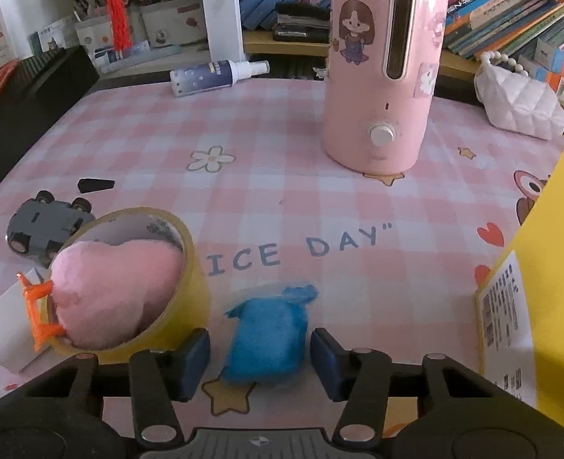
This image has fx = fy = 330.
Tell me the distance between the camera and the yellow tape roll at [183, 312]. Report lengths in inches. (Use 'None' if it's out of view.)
around 5.4 inches

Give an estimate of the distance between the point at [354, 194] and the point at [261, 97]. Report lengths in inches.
around 7.0 inches

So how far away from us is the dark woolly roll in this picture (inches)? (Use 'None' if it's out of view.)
None

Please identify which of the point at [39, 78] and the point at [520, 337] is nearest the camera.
the point at [520, 337]

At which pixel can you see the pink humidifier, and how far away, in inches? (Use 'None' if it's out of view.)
[382, 68], 7.6 inches

